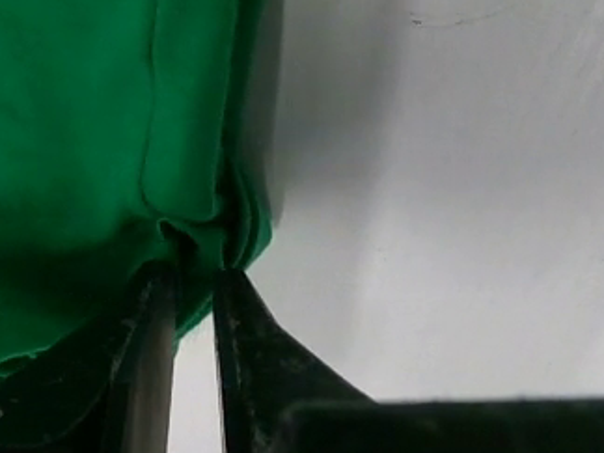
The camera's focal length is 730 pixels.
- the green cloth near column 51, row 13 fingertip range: 0.058 m.
